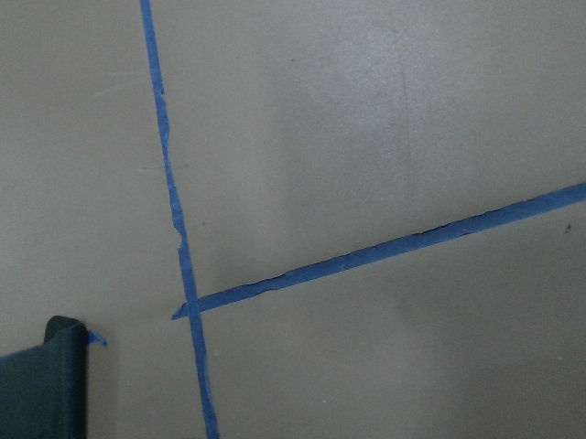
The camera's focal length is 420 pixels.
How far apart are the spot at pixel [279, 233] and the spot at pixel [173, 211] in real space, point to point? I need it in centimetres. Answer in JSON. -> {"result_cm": 9.1}
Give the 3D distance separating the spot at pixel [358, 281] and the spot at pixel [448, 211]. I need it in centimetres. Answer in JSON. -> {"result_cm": 7.1}
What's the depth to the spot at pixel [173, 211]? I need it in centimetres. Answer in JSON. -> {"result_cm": 32.9}
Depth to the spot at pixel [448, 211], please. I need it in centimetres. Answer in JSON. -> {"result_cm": 26.5}
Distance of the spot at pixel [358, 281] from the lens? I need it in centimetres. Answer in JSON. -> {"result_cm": 27.4}
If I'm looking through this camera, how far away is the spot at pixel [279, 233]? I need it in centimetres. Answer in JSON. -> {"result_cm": 29.8}
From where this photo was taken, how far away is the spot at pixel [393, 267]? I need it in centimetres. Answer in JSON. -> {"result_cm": 26.9}
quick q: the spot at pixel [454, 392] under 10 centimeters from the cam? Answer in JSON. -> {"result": false}
